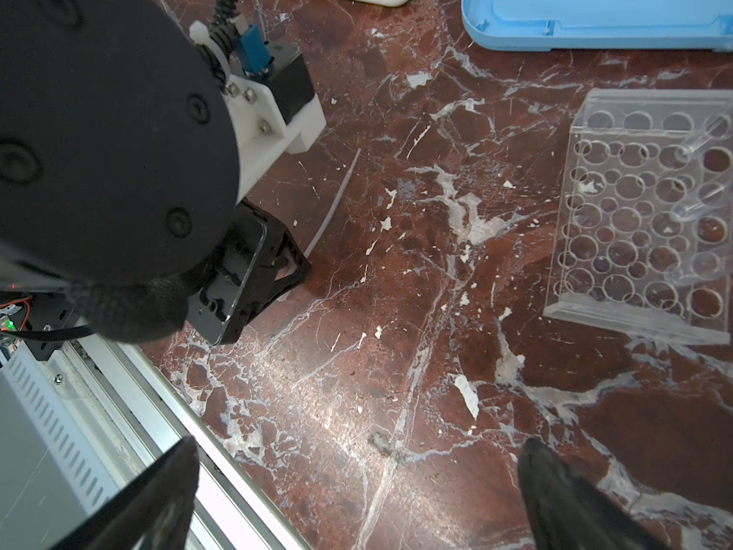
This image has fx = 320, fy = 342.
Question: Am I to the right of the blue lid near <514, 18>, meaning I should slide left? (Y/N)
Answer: N.

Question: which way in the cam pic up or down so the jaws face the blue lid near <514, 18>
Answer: up

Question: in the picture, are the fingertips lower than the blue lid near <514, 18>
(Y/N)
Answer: Y.

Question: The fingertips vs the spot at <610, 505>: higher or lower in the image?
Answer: Higher.

